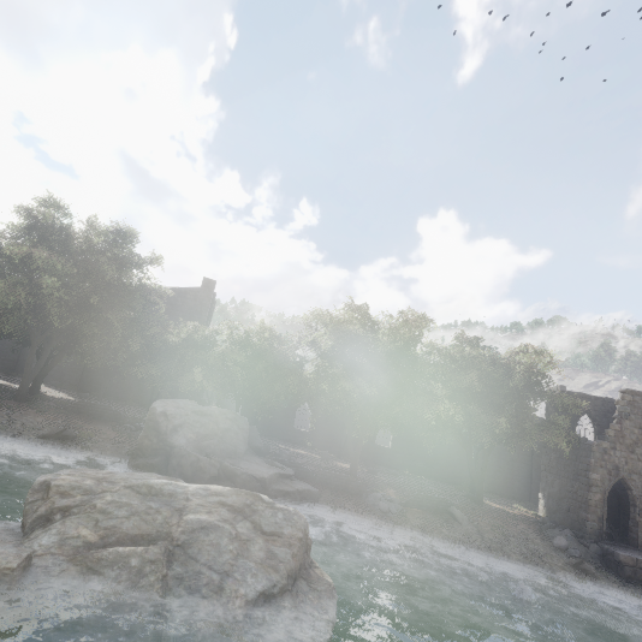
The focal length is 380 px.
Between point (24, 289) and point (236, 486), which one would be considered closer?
point (236, 486)

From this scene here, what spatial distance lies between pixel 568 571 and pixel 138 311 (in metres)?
29.4

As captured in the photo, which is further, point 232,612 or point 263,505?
point 263,505

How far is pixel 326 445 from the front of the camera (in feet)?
125

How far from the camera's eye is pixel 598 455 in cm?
2442

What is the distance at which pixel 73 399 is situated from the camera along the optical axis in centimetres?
2769

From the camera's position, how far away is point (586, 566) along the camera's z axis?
20.3 metres

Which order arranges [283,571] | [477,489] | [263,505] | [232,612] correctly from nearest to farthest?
[232,612] → [283,571] → [263,505] → [477,489]

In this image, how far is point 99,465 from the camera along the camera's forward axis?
58.6 feet

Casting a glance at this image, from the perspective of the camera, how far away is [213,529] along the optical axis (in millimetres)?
10220

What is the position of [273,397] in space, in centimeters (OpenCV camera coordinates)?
(-338, 556, 2754)

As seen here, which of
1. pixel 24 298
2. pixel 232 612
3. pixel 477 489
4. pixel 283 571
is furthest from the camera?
pixel 477 489

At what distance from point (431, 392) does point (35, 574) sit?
2126cm

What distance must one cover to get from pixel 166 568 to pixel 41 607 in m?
2.45

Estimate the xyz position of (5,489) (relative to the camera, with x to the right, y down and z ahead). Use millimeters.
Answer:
(-11497, 6207, 14127)

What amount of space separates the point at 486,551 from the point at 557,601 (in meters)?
3.63

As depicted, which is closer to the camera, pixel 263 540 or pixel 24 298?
pixel 263 540

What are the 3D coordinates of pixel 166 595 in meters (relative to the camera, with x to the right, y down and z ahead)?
(-3.58, 6.41, 8.90)

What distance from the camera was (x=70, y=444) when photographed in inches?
744

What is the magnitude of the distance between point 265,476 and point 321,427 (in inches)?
775

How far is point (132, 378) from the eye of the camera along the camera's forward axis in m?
37.5

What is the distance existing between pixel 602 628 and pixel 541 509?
14.1m

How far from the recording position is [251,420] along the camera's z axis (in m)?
38.6
